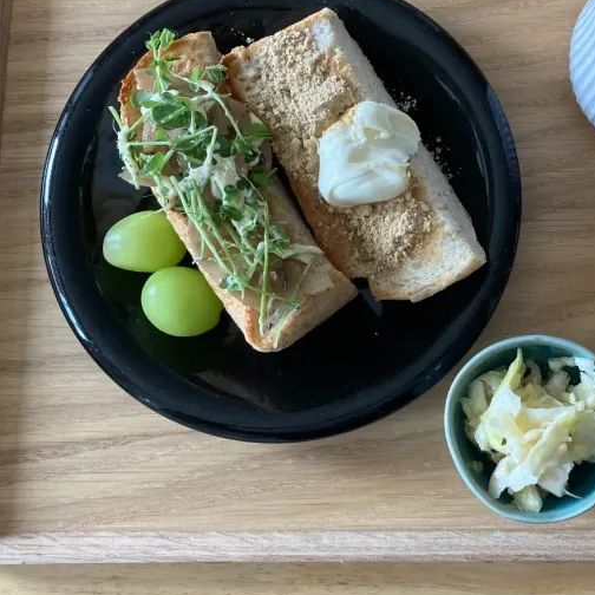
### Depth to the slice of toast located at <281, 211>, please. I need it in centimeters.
47.8 cm

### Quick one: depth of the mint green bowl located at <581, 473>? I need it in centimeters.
45.4 cm

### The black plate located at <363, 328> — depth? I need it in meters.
0.481 m

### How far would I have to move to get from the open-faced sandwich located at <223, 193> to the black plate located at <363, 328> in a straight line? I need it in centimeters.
8.1 cm

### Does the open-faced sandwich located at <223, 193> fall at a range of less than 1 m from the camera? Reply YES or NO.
YES

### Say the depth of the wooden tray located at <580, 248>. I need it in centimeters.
49.8 cm

